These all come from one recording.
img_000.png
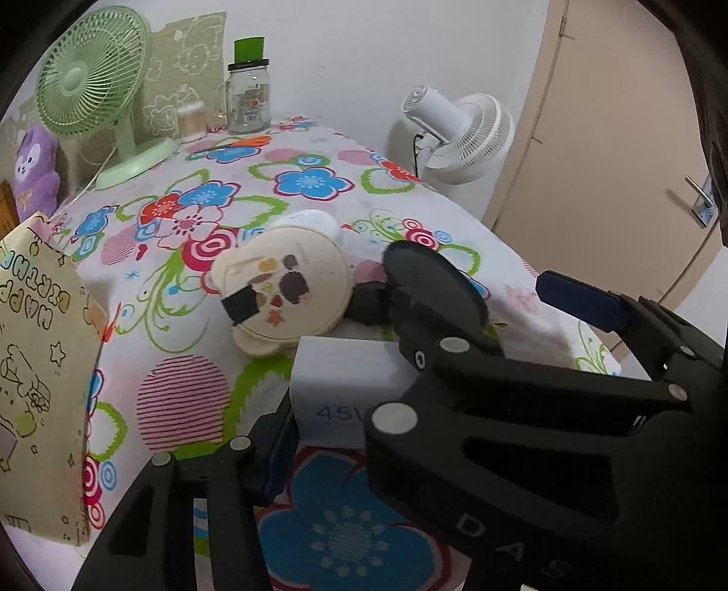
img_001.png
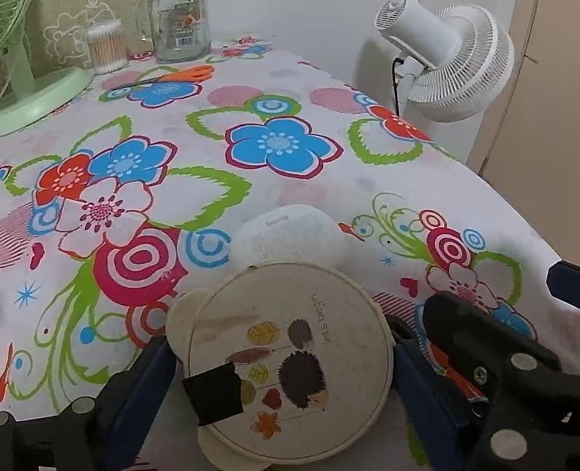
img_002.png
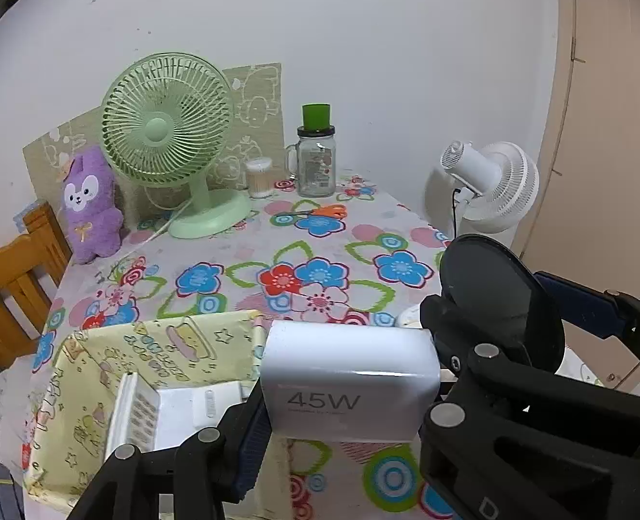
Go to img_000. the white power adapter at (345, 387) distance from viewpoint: 9 cm
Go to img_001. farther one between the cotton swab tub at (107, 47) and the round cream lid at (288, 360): The cotton swab tub
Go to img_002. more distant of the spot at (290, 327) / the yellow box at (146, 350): The yellow box at (146, 350)
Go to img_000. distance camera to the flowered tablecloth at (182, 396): 12 cm
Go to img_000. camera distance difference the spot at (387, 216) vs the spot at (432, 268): 7 cm
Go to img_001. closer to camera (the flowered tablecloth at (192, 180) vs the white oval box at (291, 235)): The white oval box
